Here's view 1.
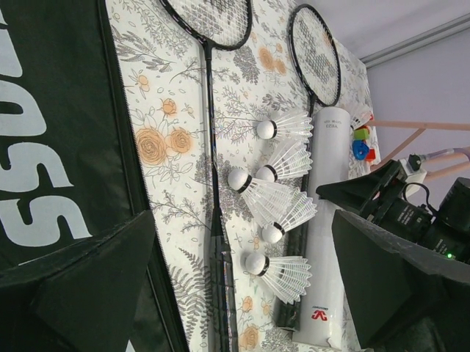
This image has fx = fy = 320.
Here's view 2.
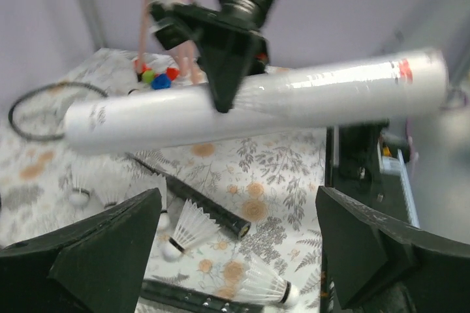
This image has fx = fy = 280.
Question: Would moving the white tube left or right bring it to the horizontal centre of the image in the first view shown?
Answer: left

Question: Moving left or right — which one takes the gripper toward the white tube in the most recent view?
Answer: right

